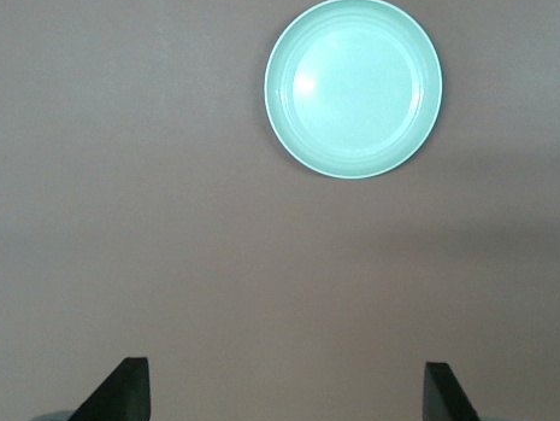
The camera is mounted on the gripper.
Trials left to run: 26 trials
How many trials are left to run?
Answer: There are 26 trials left to run.
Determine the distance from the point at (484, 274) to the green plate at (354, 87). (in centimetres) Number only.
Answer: 28.3
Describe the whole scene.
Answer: The camera looks at a plain brownish-grey surface that is mostly empty. A round, shiny mint-green plate is near the top, a little right of the middle. Two dark gripper fingers poke in from the bottom, one on the left and one on the right.
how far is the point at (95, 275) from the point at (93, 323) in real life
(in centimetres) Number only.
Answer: 6.9
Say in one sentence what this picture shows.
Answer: A round, pale mint-green plate sits on a plain brownish-grey surface, with two dark gripper fingers at the bottom edge.
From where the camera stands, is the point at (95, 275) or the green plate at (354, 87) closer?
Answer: green plate at (354, 87)
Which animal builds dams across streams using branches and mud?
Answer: The beaver builds dams from branches and mud.
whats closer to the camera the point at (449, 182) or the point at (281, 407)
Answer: point at (449, 182)
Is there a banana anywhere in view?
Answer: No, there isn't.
